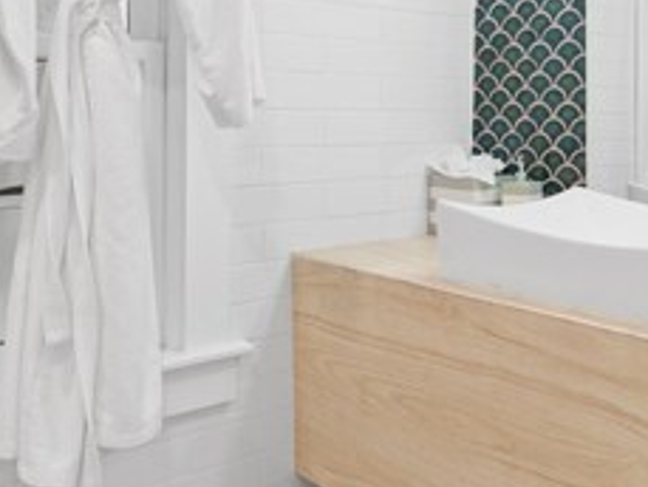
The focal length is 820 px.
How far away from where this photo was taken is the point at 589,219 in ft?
5.50

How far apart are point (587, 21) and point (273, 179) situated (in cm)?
87

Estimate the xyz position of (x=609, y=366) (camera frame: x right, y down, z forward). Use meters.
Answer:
(0.43, 0.18, 1.24)

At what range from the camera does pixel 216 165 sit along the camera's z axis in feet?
6.10

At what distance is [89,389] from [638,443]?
0.93m

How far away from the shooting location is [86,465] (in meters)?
1.58

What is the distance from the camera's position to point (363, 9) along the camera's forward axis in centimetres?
201

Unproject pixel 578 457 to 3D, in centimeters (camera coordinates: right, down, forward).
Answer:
(40, 33, 132)

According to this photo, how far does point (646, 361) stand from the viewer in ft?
3.90

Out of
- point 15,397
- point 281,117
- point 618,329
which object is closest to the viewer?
point 618,329

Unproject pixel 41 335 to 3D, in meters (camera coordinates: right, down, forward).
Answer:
(-0.48, 0.15, 1.53)

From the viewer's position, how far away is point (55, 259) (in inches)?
59.9

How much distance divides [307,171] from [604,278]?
885 mm

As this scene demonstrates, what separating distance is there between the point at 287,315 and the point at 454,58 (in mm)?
830

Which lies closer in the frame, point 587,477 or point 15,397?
point 587,477

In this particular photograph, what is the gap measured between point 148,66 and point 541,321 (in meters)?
1.03

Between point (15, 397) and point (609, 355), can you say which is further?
point (15, 397)

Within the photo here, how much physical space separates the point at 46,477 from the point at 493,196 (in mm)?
1155

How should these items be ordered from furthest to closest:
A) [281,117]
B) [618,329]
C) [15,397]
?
[281,117] → [15,397] → [618,329]

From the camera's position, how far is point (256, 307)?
6.47 ft

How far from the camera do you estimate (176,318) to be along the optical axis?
1884mm

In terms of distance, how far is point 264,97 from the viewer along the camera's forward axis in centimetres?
175
